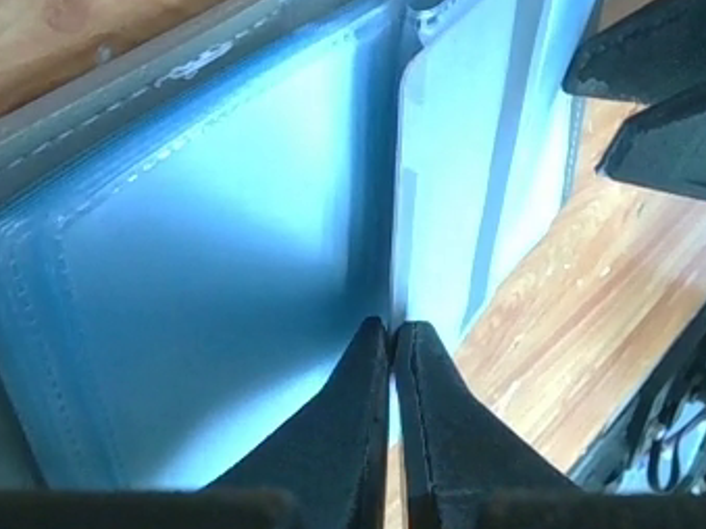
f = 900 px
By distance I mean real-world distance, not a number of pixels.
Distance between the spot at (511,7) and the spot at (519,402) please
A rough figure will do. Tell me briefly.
Best guess: 7 inches.
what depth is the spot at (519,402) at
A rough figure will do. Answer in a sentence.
Its depth is about 12 inches.
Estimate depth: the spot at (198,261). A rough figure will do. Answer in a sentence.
I'd estimate 4 inches.
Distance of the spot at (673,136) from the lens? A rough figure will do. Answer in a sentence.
It's about 6 inches away.
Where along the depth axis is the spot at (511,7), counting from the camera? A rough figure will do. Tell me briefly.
6 inches or so.
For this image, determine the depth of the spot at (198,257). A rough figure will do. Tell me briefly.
Somewhere near 4 inches.
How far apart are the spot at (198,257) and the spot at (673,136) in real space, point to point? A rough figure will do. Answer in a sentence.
The distance is about 4 inches.
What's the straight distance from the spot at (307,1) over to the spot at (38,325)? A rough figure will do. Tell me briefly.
Approximately 2 inches.
